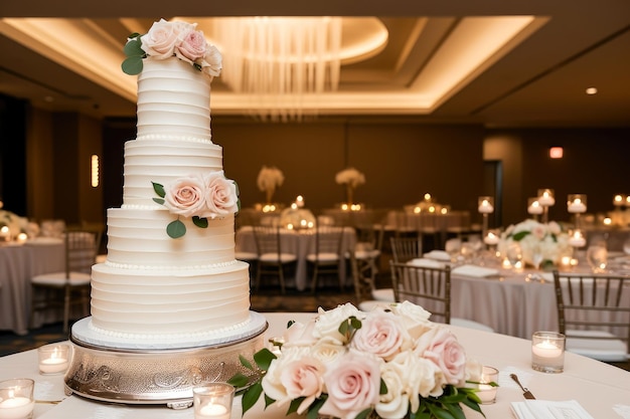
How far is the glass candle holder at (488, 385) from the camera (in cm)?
141.6
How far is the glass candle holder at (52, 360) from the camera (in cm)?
175.0
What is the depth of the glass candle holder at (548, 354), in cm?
171.0
